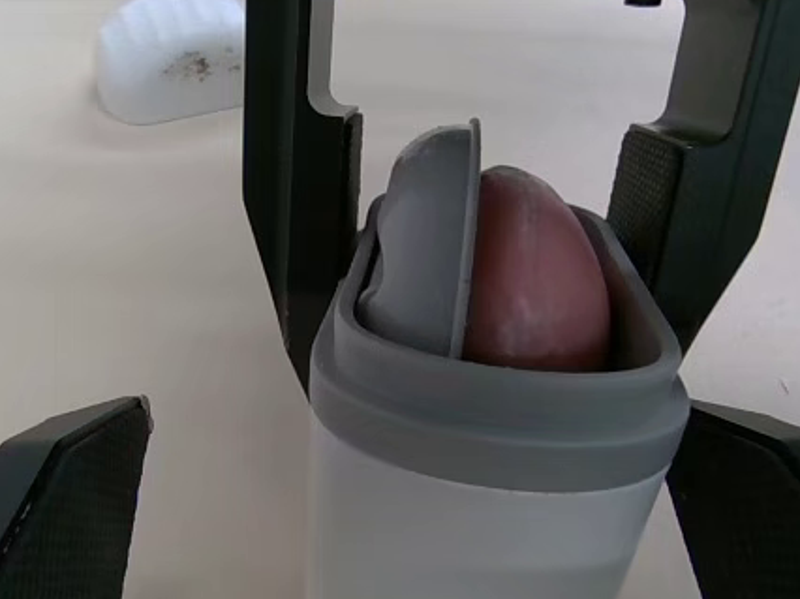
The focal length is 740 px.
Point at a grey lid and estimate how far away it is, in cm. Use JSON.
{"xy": [423, 231], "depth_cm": 8.1}
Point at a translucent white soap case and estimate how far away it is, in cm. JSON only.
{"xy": [169, 59], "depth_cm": 23.3}
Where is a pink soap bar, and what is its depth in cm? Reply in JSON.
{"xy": [536, 271], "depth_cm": 8.0}
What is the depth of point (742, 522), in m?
0.079
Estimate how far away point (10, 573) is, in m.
0.062
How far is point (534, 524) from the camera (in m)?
0.074
